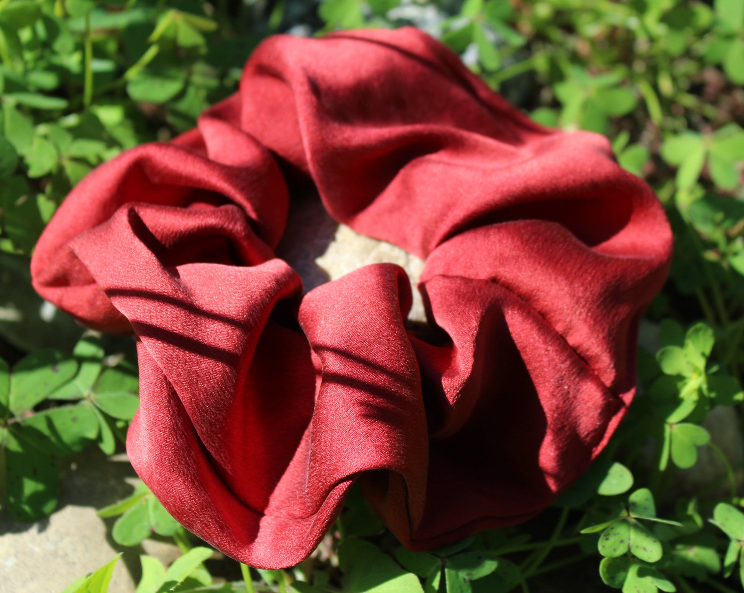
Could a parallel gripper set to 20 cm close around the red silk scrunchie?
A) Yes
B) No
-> A
